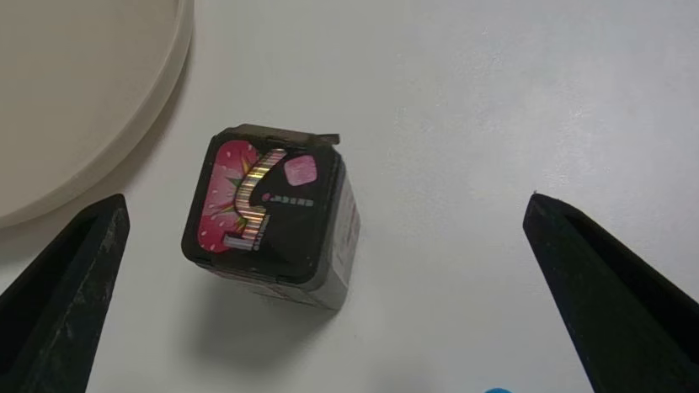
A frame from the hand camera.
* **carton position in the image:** x=268, y=214
